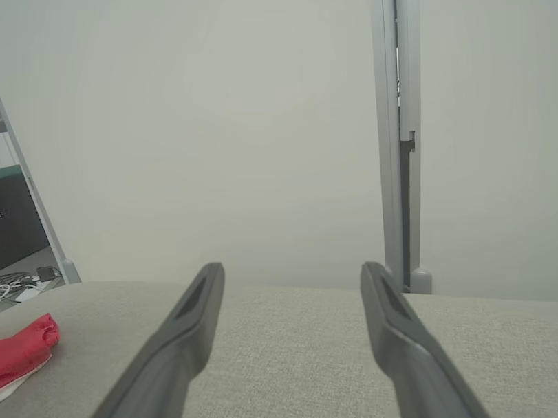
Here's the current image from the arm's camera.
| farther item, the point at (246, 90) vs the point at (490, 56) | the point at (246, 90) |
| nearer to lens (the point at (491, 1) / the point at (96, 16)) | the point at (491, 1) |
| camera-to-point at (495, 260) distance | 57.1 centimeters |
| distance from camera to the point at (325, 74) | 60.4 centimeters |
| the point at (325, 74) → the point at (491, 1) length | 25.4 centimeters |
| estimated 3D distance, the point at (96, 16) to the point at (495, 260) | 90.9 centimeters |
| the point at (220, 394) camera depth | 24.2 centimeters |
